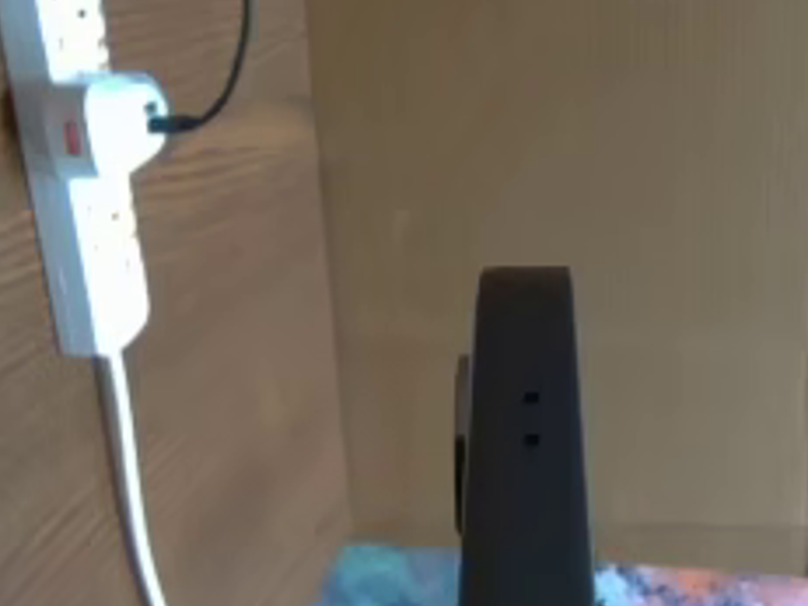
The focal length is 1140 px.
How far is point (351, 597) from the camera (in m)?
1.140
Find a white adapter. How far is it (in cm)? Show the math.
Position in the image: (92, 110)
Edges: (25, 166), (162, 141)
Size in pixels = sqrt((162 - 25)**2 + (166 - 141)**2) = 139 px
Real size ~ 6.9 cm
Distance = focal length * real size / size in pixels = 1140 * 6.9 / 139 = 56.6 cm
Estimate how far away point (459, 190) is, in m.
0.981
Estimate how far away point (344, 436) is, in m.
1.067
